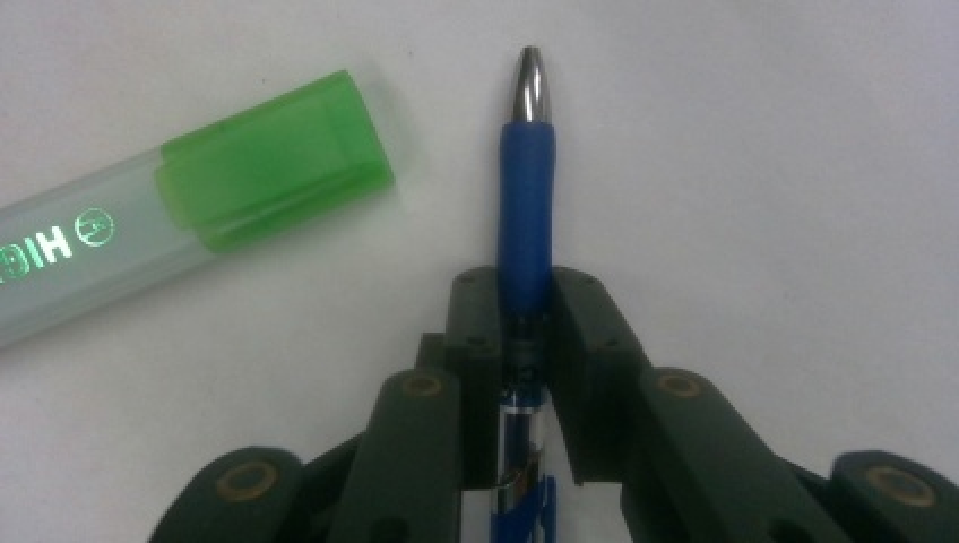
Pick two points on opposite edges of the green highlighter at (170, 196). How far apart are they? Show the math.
Physical size ≈ 2.4 cm
Edges: (151, 150), (198, 263)
Size in pixels = √((198 − 151)² + (263 − 150)²) = 122 px
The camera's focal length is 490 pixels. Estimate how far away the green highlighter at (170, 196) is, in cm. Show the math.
Distance from the camera = focal length × physical size ÷ size in pixels = 490 × 2.4 ÷ 122 = 9.6 cm
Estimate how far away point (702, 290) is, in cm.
11.4
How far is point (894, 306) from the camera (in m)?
0.12
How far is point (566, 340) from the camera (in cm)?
7.8
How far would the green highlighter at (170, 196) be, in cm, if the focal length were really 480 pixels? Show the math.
Distance from the camera = focal length × physical size ÷ size in pixels = 480 × 2.4 ÷ 122 = 9.4 cm
